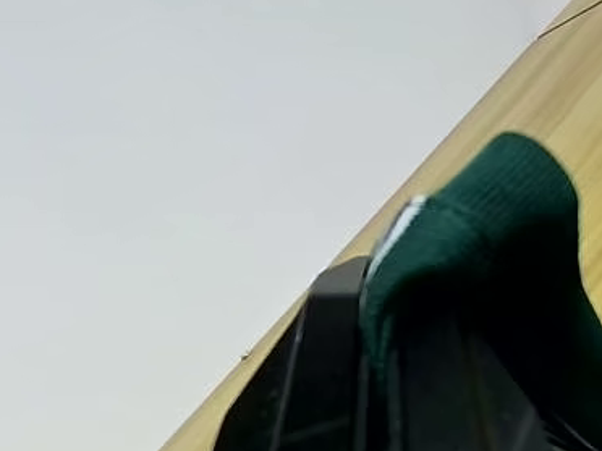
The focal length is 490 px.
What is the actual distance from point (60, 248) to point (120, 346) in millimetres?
164

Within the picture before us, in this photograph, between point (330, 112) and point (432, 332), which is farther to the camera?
point (330, 112)

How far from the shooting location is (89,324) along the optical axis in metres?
0.748

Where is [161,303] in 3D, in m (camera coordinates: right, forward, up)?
(-0.206, 0.770, -0.116)

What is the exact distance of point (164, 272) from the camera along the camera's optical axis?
2.519 ft

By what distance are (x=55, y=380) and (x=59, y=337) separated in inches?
2.44

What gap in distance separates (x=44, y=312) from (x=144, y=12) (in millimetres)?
444

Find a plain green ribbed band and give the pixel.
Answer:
[486,220]

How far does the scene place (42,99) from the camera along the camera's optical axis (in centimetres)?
70.8

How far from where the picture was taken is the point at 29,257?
2.363 ft

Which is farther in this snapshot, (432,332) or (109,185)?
(109,185)

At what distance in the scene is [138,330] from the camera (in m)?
0.765

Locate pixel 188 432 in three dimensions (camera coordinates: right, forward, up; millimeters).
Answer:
(-160, 748, -302)

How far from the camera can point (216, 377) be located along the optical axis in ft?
2.630

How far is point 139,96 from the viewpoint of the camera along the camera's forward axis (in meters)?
0.738

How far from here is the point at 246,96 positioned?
77.7 cm

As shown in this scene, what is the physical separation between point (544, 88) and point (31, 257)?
0.765 m
